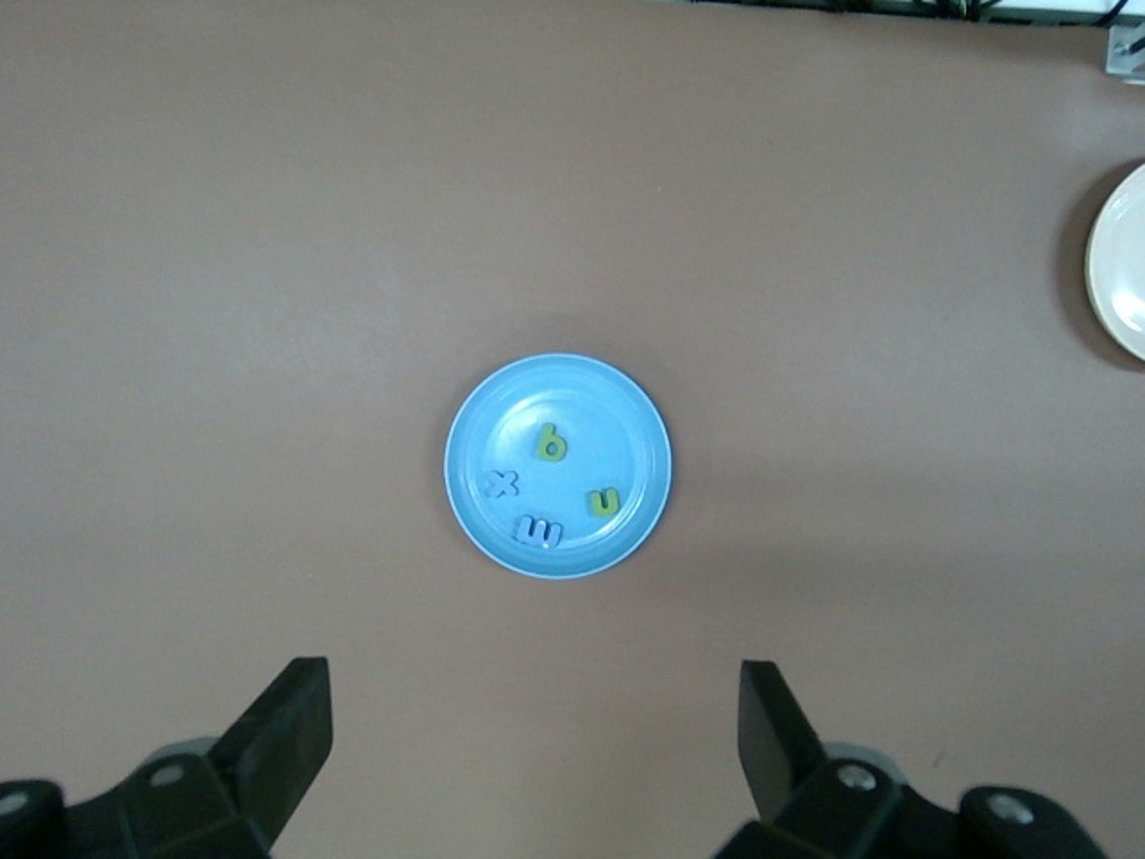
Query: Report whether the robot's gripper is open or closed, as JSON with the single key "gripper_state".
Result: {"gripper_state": "open"}
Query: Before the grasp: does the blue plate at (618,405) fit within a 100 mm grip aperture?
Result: no
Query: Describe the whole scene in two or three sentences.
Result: A blue plate holding four small letter shapes, two green and two blue, sits on a plain brownish-grey surface. Part of a white dish is visible at the right edge, with some dark cables and a metal bracket near the top right corner. Two black gripper fingers reach in from the bottom of the view.
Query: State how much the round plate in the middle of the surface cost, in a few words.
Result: Can't tell from the photo.
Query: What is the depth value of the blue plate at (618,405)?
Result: 625 mm from the camera.
